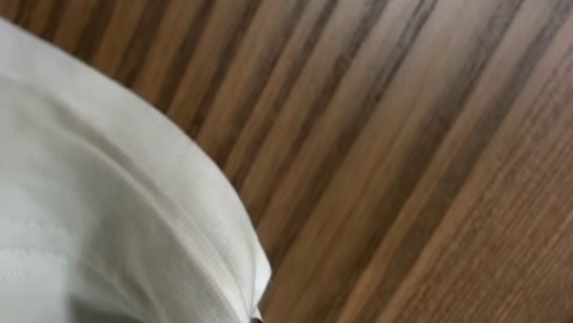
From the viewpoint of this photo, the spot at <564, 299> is 5.9 inches away.
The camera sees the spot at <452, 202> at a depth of 4.5 inches.
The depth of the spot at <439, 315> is 5.0 inches.
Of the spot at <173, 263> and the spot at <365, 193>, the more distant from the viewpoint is the spot at <365, 193>.
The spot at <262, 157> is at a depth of 3.5 inches.
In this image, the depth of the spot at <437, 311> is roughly 5.0 inches.
